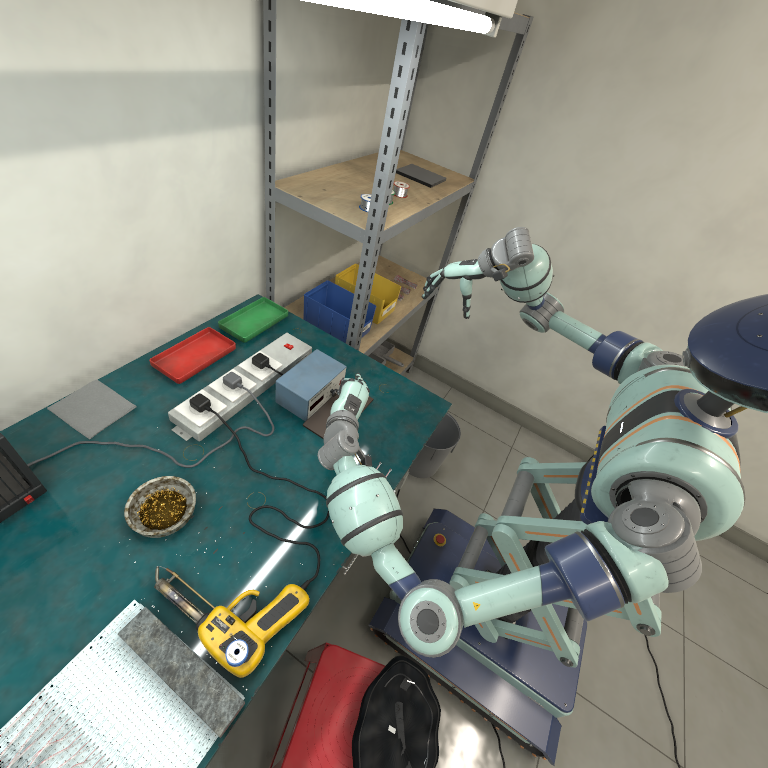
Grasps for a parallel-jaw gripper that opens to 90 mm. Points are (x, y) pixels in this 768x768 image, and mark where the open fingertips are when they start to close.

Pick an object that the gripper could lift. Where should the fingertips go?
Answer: [[171, 702], [186, 635]]

